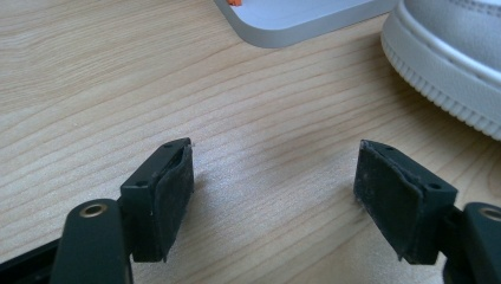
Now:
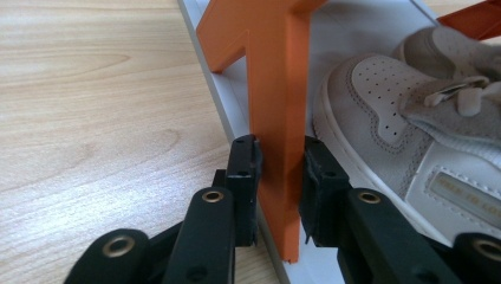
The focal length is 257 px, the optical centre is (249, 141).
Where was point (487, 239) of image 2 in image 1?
on the gripper
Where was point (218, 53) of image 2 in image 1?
out of view
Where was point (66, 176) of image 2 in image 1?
[82, 0]
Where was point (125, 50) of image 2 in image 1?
out of view
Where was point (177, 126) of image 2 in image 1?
out of view
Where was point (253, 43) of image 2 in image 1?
out of view
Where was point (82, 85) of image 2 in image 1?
out of view
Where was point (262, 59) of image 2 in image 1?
out of view
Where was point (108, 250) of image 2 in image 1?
on the gripper
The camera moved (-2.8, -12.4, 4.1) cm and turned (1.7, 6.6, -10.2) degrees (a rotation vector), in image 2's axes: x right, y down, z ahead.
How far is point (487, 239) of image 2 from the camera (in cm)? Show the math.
In image 1: it moves with the camera, so can't triangulate
Depth ≈ 5.6 cm
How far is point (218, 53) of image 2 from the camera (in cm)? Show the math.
In image 1: out of view, so can't triangulate
Depth ≈ 11.4 cm
